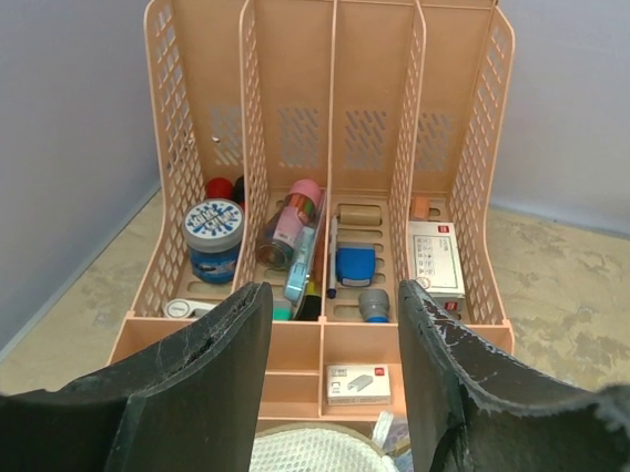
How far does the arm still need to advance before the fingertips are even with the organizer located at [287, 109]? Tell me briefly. That'd be 37.1cm.
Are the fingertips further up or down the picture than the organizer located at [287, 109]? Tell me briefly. In the picture, the fingertips appear further down.
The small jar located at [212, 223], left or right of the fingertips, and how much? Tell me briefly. Roughly 14.4cm to the left.
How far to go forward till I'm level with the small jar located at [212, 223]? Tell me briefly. 23.9cm in the pointing direction.
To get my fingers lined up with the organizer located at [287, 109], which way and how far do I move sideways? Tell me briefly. From here, 7.3cm to the left.
